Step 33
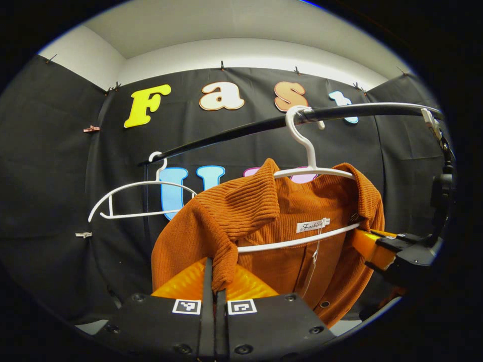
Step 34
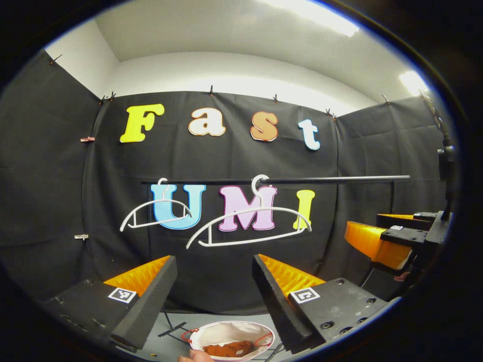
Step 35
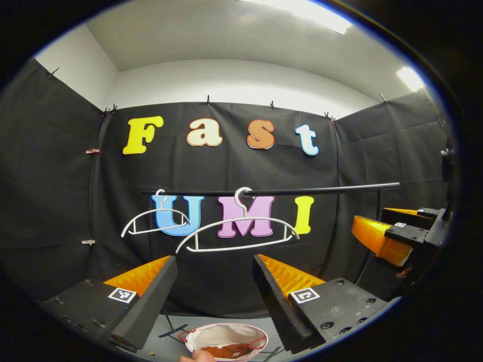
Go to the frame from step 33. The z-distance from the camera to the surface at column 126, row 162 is 70.8 cm.
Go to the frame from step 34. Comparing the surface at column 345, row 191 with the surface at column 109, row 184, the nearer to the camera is the surface at column 109, row 184.
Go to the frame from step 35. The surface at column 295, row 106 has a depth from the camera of 127.8 cm.
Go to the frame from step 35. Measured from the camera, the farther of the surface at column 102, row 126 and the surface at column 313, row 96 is the surface at column 313, row 96.
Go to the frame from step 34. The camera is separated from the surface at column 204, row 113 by 100.2 cm.
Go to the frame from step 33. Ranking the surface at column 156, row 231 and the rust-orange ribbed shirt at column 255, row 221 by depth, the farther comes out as the surface at column 156, row 231.
